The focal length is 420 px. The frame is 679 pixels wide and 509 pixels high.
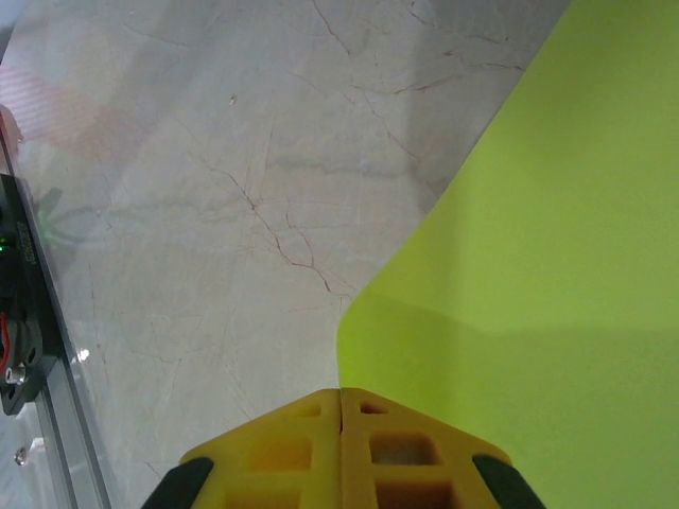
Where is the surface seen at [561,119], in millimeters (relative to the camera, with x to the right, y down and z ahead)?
(57, -34, 103)

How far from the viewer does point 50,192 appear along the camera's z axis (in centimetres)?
30.0

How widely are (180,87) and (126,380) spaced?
0.15 meters

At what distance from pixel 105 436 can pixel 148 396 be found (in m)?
0.04

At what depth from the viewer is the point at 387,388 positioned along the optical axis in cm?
12.3

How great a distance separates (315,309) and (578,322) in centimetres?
7.8

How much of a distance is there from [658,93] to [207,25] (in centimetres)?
19.4

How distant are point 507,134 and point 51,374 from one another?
0.946ft

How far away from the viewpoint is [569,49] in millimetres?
105

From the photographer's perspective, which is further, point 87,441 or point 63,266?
point 63,266

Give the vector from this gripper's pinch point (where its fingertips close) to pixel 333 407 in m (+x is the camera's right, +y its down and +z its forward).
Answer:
(-0.002, -0.006, -0.012)

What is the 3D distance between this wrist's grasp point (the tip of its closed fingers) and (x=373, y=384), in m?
0.04

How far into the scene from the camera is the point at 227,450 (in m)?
0.07

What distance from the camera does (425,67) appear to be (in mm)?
129

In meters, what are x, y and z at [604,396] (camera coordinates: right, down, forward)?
(0.059, 0.031, 0.091)

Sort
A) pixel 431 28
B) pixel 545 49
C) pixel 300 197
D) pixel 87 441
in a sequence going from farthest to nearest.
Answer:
pixel 87 441, pixel 300 197, pixel 431 28, pixel 545 49

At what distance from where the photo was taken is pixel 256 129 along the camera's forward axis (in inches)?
6.82

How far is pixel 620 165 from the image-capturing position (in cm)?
9.5

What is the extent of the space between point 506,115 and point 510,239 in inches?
1.35

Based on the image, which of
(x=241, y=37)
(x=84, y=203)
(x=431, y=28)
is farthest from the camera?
(x=84, y=203)

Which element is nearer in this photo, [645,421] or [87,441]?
[645,421]

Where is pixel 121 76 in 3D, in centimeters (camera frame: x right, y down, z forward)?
(-13.2, -11.1, 25.6)

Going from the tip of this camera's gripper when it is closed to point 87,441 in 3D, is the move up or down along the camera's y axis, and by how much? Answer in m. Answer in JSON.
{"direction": "down", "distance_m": 0.064}

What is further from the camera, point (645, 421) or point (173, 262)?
point (173, 262)

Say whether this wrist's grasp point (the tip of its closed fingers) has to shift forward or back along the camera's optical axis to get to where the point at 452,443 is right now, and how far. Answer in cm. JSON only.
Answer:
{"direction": "back", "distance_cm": 2.6}

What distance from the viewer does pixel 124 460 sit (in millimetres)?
198

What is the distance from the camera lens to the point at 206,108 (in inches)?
7.74
